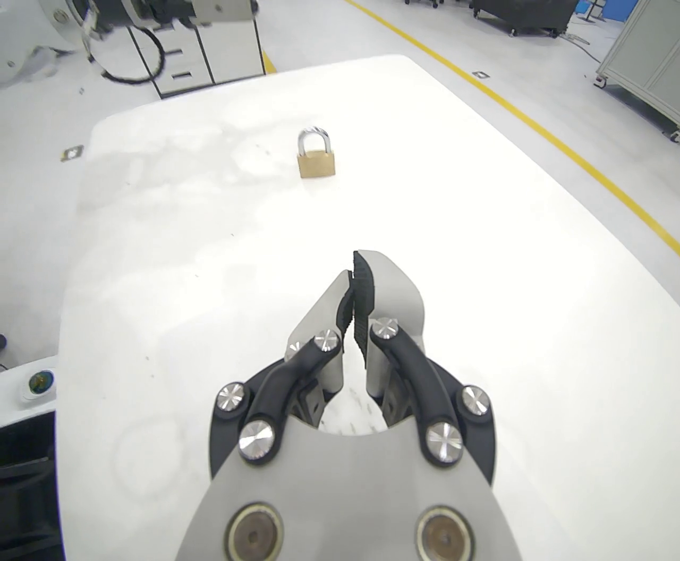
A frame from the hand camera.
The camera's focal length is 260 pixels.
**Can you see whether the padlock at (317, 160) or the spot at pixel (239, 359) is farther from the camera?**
The padlock at (317, 160).

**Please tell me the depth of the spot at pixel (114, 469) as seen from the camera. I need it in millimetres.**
167 mm.

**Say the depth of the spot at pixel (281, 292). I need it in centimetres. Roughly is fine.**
24 cm.

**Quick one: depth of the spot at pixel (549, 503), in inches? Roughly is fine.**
6 in.

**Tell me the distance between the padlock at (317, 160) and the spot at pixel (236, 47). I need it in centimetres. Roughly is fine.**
182 cm.

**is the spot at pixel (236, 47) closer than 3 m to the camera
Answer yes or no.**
Yes.

